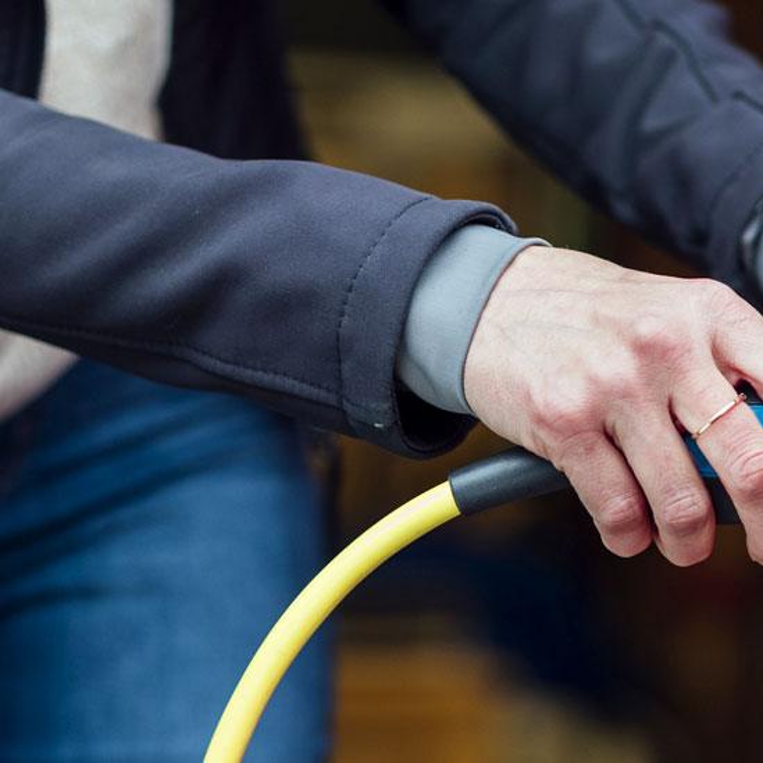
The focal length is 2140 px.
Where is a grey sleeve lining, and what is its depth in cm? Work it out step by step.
Location: (452, 312)
Opposite edges: (420, 396), (487, 225)
Apparent size = sqrt((487 - 420)^2 + (396 - 225)^2) = 184 px
Real size: about 6.8 cm
Depth = focal length * real size / apparent size = 2140 * 6.8 / 184 = 79.1 cm
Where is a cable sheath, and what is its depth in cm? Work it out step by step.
Location: (318, 610)
Opposite edges: (204, 760), (444, 482)
Apparent size = sqrt((444 - 204)^2 + (760 - 482)^2) = 367 px
Real size: about 14.0 cm
Depth = focal length * real size / apparent size = 2140 * 14.0 / 367 = 81.6 cm
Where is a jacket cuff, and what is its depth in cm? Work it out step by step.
Location: (388, 323)
Opposite edges: (380, 445), (419, 200)
Apparent size = sqrt((419 - 380)^2 + (445 - 200)^2) = 248 px
Real size: about 9.3 cm
Depth = focal length * real size / apparent size = 2140 * 9.3 / 248 = 80.2 cm
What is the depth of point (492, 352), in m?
0.788
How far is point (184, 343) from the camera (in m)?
0.844
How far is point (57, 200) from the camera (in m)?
0.822
